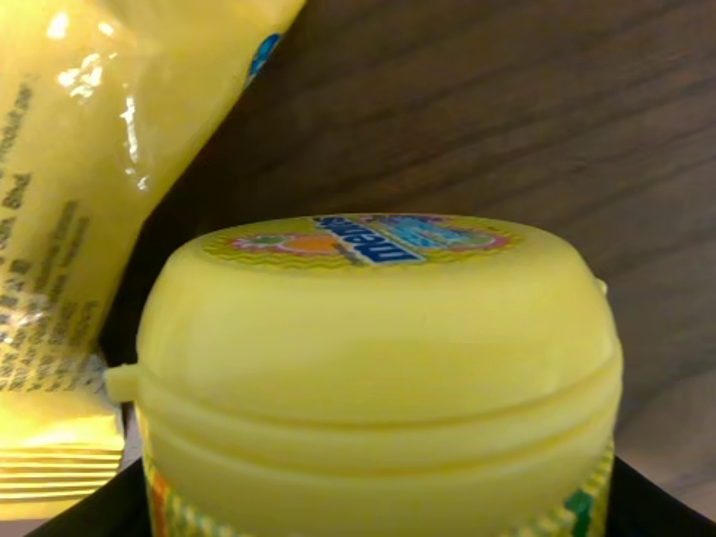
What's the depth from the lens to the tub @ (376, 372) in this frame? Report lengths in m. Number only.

0.052

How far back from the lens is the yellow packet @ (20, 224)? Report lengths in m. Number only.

0.065

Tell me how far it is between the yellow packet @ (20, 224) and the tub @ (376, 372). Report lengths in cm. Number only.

5.2

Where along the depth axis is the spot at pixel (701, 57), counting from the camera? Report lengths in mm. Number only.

80

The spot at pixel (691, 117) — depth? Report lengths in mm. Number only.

82

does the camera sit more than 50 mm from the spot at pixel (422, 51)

yes

